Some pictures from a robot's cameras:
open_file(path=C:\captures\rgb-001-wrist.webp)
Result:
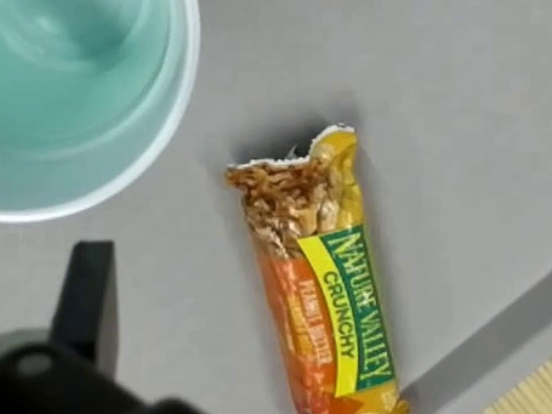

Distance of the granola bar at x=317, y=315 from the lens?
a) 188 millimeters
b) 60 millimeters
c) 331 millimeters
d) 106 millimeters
c)

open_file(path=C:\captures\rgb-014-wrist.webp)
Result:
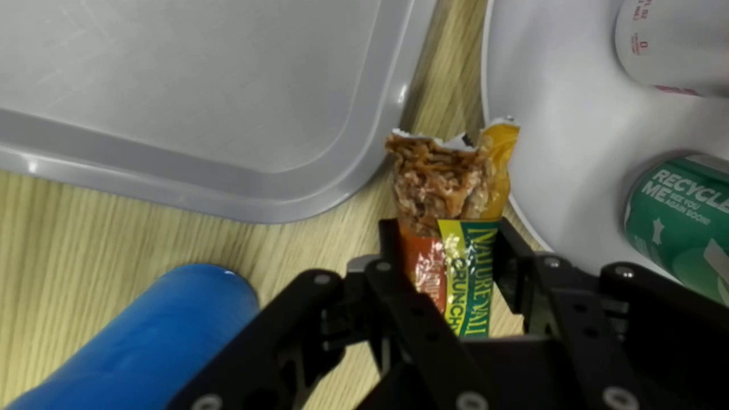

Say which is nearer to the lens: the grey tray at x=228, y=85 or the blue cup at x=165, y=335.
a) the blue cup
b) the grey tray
a)

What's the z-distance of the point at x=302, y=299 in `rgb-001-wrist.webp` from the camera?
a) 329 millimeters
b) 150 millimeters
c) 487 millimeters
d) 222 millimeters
a)

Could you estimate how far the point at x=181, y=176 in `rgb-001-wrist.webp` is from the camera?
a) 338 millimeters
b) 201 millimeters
a)

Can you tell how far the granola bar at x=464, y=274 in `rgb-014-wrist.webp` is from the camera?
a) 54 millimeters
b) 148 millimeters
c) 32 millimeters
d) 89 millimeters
b)

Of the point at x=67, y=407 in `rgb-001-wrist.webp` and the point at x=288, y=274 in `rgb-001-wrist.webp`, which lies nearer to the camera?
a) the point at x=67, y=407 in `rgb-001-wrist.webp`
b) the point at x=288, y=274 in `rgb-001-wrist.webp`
a)

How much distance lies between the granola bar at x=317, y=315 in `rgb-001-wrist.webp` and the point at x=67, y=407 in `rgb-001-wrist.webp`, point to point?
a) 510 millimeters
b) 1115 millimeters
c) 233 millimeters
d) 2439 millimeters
c)

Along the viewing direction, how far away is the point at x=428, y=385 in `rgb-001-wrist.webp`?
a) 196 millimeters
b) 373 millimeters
b)

